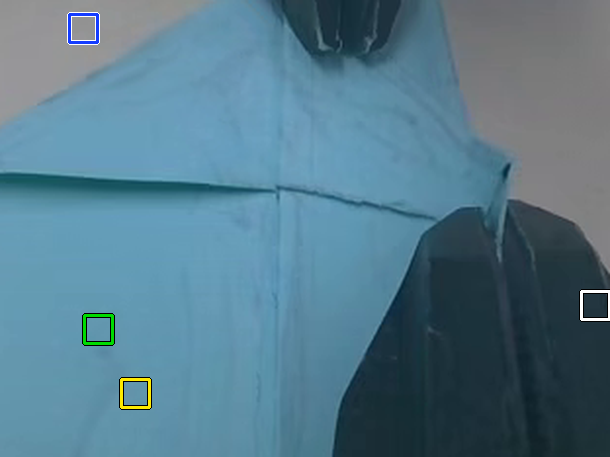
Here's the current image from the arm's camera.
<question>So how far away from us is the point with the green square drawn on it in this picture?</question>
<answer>9.6 cm from the camera.</answer>
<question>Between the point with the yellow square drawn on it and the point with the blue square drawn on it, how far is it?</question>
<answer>Roughly 5.2 cm.</answer>
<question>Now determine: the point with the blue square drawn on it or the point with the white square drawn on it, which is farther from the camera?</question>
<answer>That would be the point with the blue square drawn on it.</answer>
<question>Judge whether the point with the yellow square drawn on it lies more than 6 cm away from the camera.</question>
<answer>Yes</answer>
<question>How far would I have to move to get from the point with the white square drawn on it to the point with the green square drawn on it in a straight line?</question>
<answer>~5.8 cm</answer>
